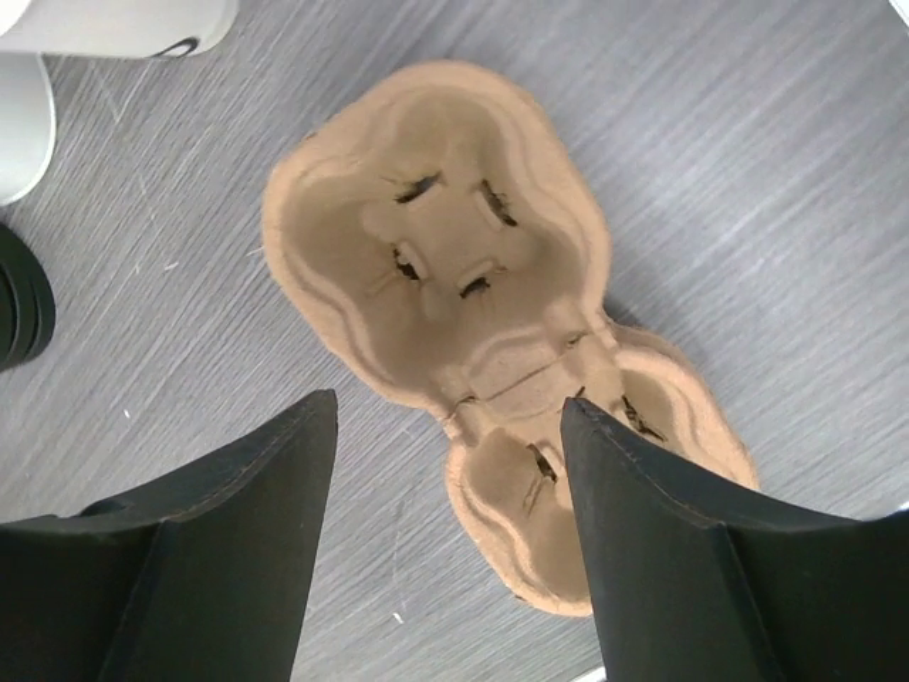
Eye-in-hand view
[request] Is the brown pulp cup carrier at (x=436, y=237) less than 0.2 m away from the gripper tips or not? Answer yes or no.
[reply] Yes
